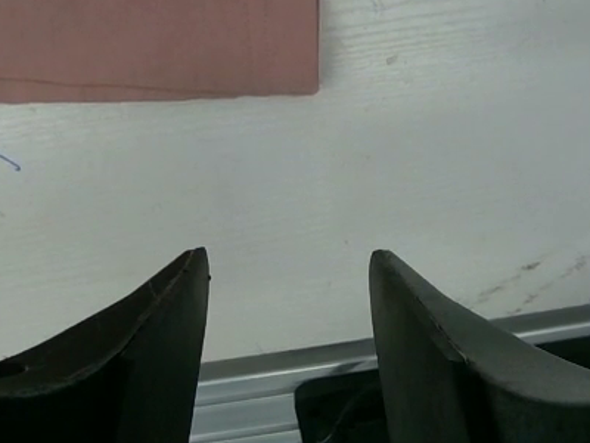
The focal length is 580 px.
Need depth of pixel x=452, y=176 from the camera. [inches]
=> 10.4 in
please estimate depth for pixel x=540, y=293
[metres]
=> 0.302 m
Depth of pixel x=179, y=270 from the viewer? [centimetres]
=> 12.6 cm
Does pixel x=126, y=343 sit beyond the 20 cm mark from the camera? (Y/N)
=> N
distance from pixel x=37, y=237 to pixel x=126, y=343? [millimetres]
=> 204 mm
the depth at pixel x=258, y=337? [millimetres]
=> 306 mm
